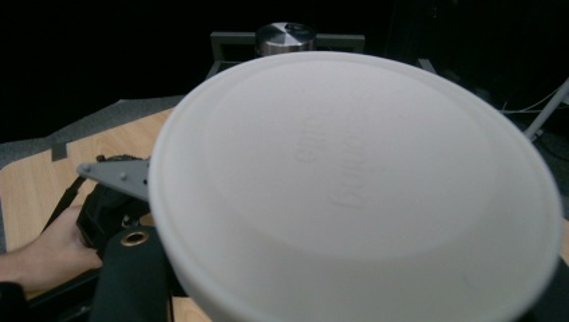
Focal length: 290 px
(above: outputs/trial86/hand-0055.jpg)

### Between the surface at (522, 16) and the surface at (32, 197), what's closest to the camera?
The surface at (32, 197) is nearer.

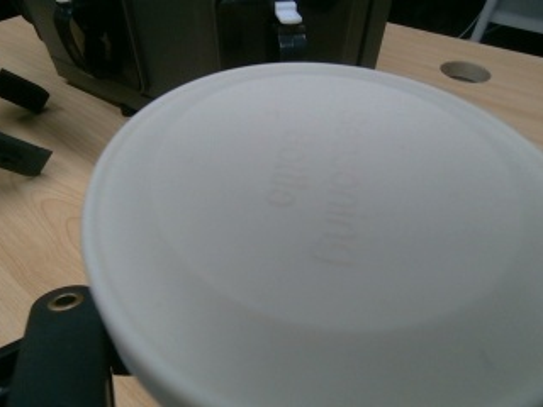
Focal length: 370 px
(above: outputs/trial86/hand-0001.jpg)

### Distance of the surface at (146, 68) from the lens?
The camera is 0.26 m from the surface at (146, 68).

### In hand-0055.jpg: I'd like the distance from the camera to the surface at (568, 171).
The depth is 1.51 m.

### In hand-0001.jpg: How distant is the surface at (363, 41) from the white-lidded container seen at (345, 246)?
~0.23 m

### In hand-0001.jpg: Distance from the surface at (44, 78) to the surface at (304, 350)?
About 0.39 m.

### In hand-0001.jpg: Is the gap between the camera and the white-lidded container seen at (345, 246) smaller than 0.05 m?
no

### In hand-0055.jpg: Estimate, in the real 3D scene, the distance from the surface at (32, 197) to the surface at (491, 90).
The distance is about 2.08 m.

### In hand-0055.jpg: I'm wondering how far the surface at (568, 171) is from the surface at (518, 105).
About 0.42 m.

